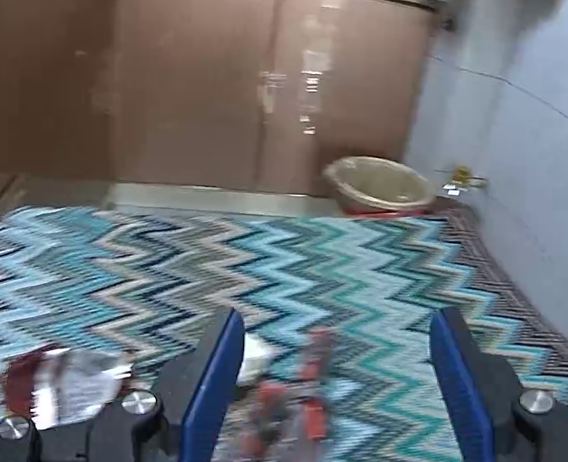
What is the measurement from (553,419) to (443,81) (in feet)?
3.919

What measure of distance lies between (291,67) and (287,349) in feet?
3.204

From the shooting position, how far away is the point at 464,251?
51.9 cm

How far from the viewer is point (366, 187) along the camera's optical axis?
4.053 feet

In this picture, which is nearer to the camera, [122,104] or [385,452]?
[385,452]

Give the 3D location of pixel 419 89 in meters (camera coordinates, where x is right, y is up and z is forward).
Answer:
(0.401, 0.422, 1.235)

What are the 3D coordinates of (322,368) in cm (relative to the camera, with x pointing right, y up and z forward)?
(2.9, -11.0, 34.3)

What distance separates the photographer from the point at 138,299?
1.282 ft

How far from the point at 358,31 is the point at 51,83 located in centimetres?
81.4

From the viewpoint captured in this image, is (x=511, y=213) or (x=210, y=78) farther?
(x=210, y=78)

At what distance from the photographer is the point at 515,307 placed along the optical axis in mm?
442

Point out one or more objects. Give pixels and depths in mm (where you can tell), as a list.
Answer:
- zigzag rug (345, 262): 481 mm
- clear orange-printed wrapper (286, 430)
- crumpled red-and-silver wrapper (64, 383): 279 mm

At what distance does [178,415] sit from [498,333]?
40.8cm

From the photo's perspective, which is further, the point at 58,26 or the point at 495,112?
the point at 495,112

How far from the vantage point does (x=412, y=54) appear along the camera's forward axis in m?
1.175

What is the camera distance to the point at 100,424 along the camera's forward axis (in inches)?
2.90

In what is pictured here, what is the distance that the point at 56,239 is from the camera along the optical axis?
43.0 cm

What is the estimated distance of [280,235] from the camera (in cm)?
50.2
